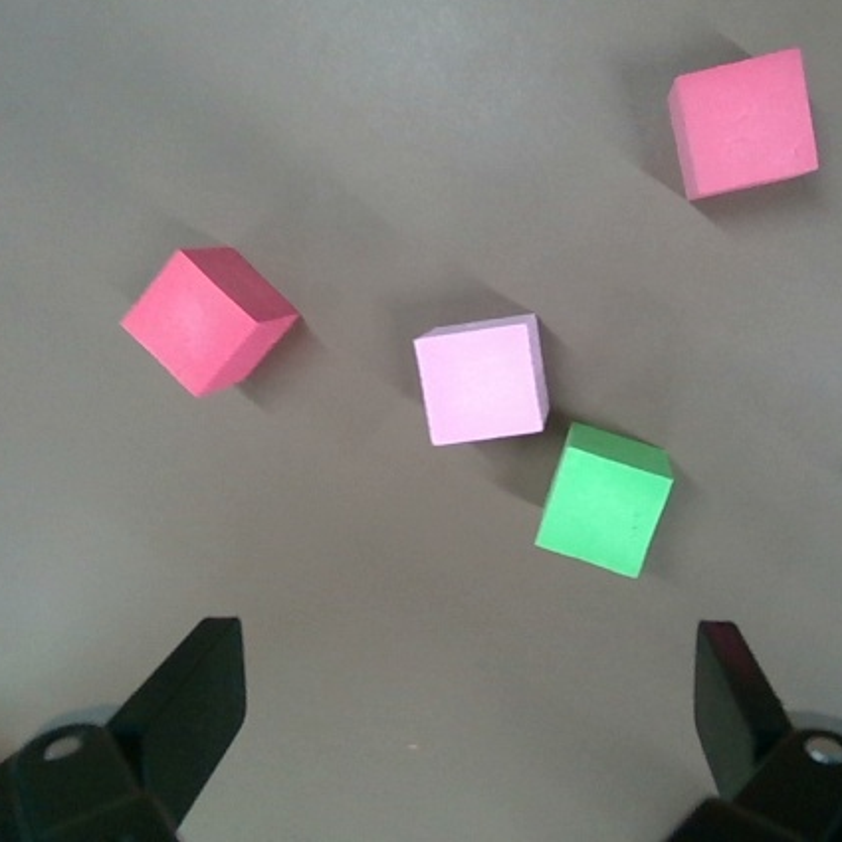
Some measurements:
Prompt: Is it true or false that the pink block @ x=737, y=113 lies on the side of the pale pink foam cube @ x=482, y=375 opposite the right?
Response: false

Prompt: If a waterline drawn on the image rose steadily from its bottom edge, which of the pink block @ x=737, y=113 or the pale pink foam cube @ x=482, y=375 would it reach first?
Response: the pale pink foam cube

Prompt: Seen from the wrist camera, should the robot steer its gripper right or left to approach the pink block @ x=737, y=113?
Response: right

